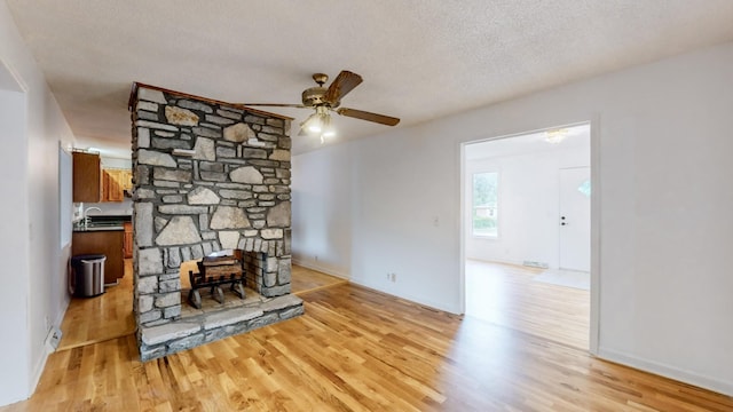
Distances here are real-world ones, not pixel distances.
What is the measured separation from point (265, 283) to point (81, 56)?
264 centimetres

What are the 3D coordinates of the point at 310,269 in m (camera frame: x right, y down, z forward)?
(-1.10, 1.26, 6.04)

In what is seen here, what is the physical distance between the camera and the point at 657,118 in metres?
2.39

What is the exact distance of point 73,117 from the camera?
3.83 m

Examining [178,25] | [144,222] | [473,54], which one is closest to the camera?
[178,25]

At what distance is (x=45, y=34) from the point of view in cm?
196

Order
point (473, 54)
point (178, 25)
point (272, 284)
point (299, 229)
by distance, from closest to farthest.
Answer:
1. point (178, 25)
2. point (473, 54)
3. point (272, 284)
4. point (299, 229)

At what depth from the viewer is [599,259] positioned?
266cm

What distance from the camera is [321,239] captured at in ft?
19.5

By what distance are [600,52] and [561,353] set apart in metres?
2.50

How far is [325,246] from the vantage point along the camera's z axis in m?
5.81

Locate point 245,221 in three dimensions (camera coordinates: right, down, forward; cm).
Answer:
(-136, 17, 342)

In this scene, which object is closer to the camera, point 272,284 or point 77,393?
point 77,393

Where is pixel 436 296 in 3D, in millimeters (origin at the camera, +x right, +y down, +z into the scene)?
(913, 1180, 3941)

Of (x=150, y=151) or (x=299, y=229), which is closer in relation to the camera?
(x=150, y=151)

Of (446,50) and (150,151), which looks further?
(150,151)

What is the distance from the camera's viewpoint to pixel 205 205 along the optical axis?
3.14 meters

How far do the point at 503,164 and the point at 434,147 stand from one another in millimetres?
3755

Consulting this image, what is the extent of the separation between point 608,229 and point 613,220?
0.28 ft

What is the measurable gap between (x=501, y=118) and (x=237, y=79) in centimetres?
267

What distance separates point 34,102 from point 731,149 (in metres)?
5.08

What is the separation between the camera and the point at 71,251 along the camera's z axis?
4.60 meters

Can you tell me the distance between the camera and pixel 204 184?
3131 mm
